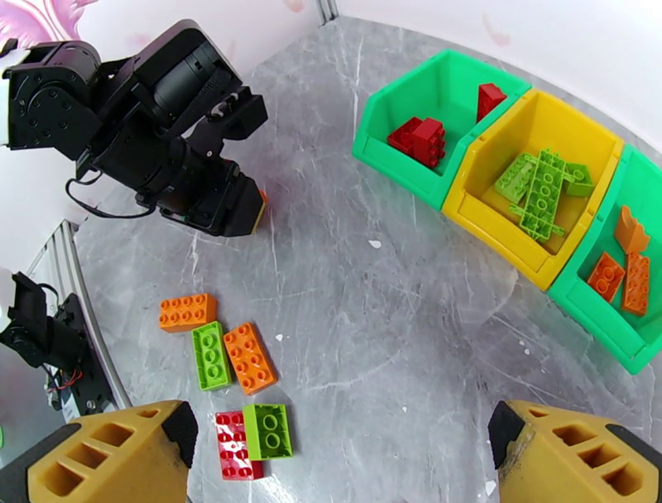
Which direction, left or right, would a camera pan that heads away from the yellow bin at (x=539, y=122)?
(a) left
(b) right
a
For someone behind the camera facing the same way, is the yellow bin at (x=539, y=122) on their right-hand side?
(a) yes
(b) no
a
